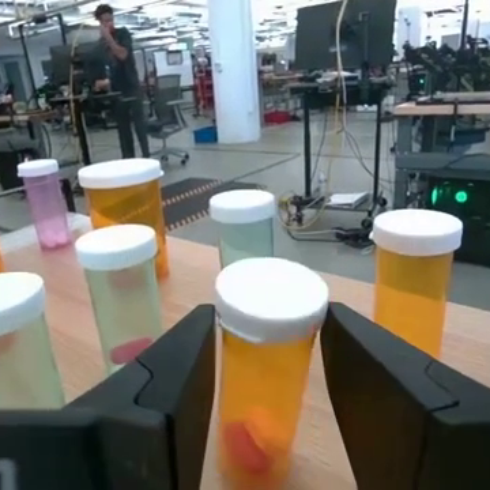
Q: How far am I from the small orange bottle at (271,293), measured at the fingertips? (in millimetres) Answer in JSON.
A: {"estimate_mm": 15}
